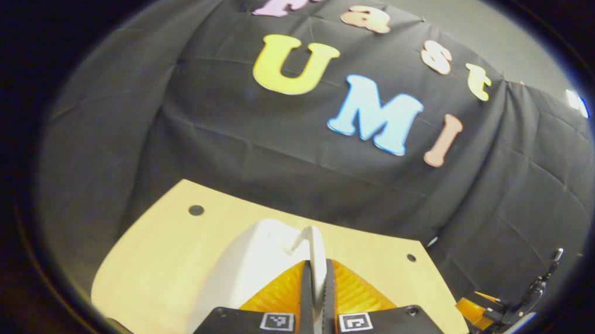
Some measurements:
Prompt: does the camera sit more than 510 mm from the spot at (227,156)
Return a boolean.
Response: True

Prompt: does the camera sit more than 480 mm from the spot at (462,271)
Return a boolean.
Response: True

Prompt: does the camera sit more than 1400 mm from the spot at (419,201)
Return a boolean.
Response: False

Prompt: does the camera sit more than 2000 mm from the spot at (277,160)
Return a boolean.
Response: False

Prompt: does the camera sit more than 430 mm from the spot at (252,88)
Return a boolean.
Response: True

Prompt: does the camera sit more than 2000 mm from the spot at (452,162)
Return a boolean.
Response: False

